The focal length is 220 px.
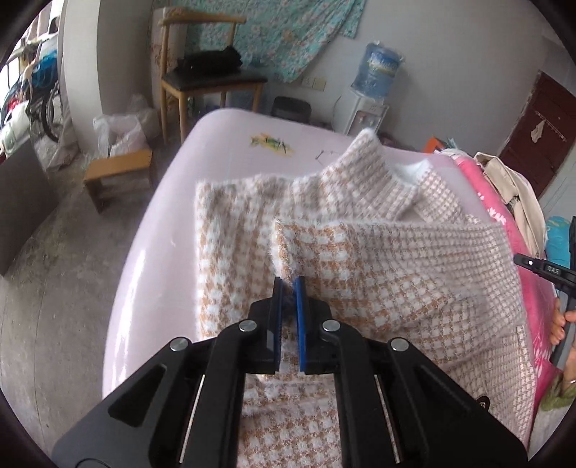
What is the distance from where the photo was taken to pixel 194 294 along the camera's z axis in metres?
0.13

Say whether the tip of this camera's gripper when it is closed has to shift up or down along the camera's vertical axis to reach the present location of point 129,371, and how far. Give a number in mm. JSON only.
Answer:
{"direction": "down", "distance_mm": 52}

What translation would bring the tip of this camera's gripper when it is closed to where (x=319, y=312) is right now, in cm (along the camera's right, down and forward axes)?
(1.3, 0.1, -4.1)

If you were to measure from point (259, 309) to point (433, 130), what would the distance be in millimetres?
2046

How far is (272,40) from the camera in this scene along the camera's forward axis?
33.97 inches

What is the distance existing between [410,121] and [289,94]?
988mm

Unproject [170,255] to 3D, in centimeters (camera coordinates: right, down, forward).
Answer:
(-8.6, 1.8, 14.4)

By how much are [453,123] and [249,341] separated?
223.2 cm

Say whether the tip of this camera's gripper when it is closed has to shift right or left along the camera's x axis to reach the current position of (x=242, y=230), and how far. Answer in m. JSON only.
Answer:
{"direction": "left", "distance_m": 0.032}

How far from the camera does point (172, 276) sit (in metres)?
0.14

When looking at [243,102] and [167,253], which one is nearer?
[167,253]

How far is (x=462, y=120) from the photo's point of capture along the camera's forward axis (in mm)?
1372

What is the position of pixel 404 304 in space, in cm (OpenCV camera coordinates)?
(7.9, 5.1, 13.1)

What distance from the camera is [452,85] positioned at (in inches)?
44.52

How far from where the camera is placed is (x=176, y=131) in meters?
1.03

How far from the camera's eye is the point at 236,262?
0.447 ft

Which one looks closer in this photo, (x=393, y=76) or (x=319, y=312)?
(x=319, y=312)

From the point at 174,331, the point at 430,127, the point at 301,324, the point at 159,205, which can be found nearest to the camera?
the point at 301,324

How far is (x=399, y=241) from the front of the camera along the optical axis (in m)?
0.16

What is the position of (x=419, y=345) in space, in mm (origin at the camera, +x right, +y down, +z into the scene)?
(94, 83, 122)

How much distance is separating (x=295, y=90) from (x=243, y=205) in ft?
4.21

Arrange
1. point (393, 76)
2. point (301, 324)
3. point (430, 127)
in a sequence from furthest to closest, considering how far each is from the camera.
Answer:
1. point (430, 127)
2. point (393, 76)
3. point (301, 324)

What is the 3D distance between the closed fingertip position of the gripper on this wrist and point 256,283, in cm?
2.1

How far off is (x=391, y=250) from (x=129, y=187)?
3.208 ft

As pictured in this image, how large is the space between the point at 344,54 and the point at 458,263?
4.554 feet

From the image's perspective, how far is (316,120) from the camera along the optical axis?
4.275ft

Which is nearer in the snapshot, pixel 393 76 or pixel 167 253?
pixel 167 253
